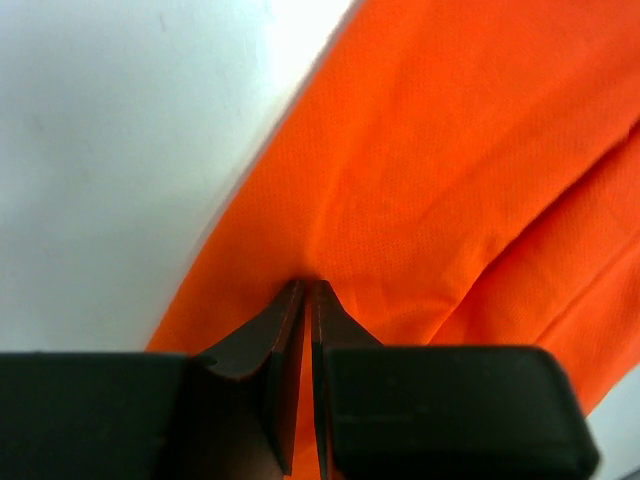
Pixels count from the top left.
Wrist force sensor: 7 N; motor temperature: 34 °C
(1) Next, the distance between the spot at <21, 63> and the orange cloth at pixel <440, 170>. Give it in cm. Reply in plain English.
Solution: 12.8 cm or so.
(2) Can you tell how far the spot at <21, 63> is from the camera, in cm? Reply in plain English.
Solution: That's 9.9 cm.
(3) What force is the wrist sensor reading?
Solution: 7 N
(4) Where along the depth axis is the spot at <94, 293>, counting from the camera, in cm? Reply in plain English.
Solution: Its depth is about 12.9 cm.
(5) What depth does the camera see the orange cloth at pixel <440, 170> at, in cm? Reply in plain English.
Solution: Roughly 14.0 cm.
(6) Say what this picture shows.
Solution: A dark two-fingered gripper is over a rumpled orange cloth on a whitish surface.
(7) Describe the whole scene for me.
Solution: A bright orange cloth with several folds lies diagonally across a pale, plain surface. Two dark gripper fingers reach in from the bottom edge, with their tips close together over the cloth.
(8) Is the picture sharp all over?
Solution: No, it's somewhat blurry.
